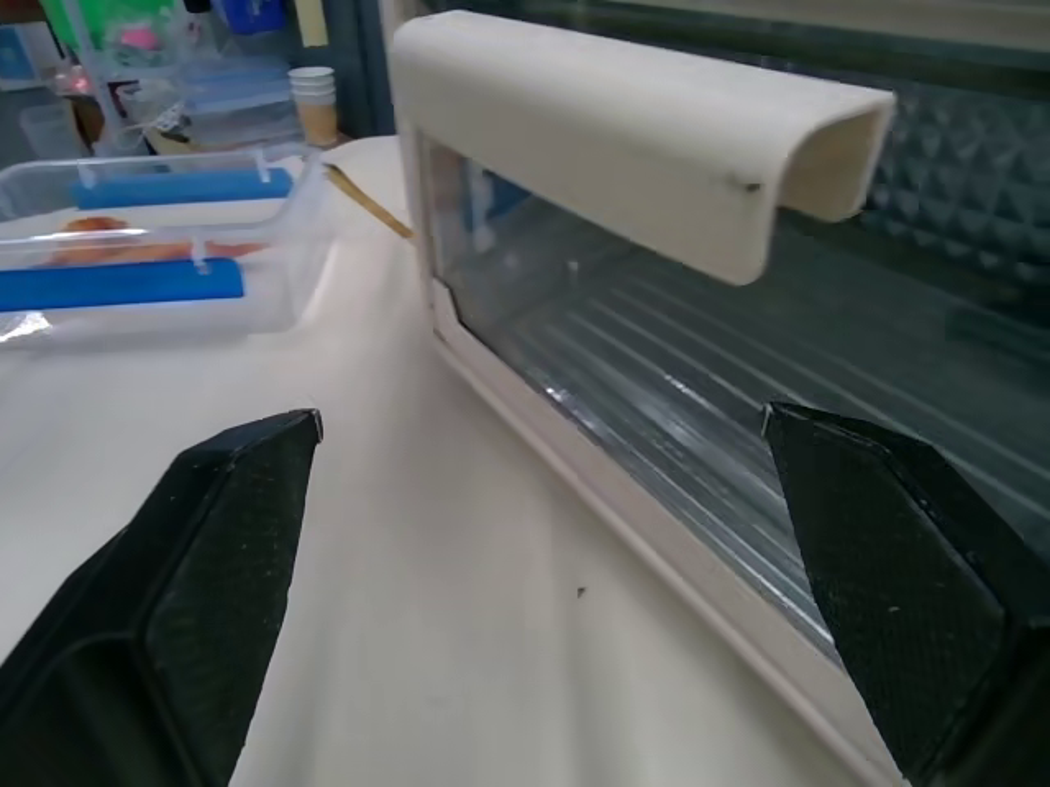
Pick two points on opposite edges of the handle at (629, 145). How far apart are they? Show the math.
Physical size ≈ 3.8 cm
Edge pixels: (613, 231), (649, 46)
Size in pixels = √((649 - 613)² + (231 - 46)²) = 188 px
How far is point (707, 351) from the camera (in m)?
0.287
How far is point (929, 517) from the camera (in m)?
0.065
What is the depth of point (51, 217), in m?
0.411
